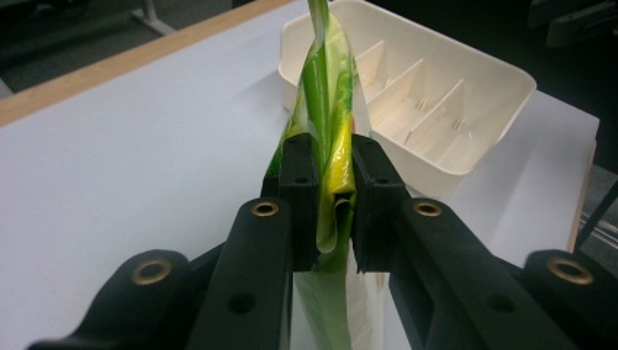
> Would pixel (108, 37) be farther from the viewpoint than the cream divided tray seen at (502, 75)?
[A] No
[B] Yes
B
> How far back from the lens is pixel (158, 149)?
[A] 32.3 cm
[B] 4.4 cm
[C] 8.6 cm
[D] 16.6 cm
A
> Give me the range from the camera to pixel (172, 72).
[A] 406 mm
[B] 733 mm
A
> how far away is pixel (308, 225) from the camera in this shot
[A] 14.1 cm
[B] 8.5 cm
B
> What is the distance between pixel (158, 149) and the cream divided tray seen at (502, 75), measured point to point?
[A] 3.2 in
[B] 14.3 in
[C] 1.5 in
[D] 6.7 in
B
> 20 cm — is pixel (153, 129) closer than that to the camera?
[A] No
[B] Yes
A
